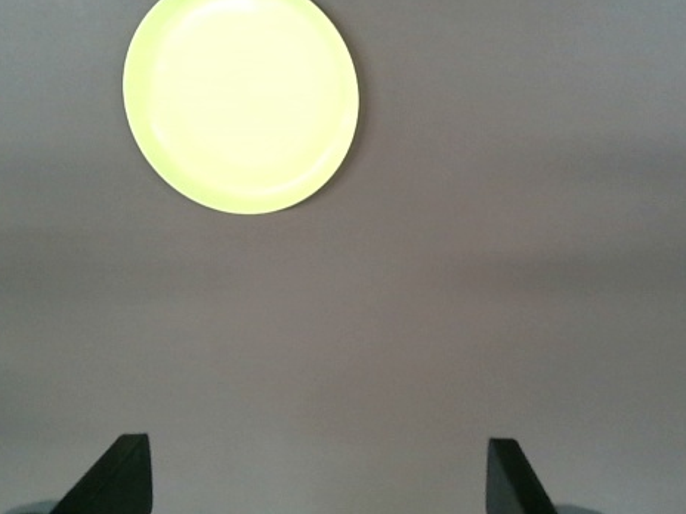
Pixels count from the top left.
To aim the arm at the yellow plate @ (243, 90), jog it 83mm to the left and 148mm up.
In this image, the depth of the yellow plate @ (243, 90) is roughly 460mm.
